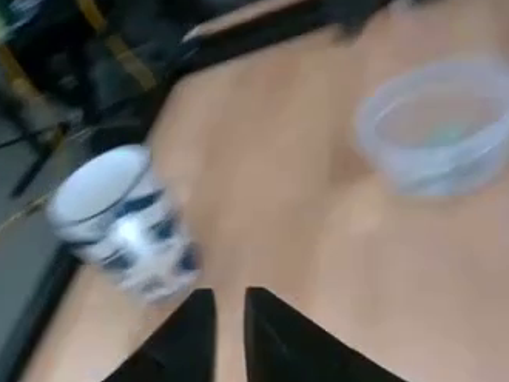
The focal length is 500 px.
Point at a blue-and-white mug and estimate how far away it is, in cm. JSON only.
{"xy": [113, 217], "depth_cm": 33.8}
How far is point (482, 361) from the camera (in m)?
0.256
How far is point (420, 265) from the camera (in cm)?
31.5
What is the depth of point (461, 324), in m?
0.275
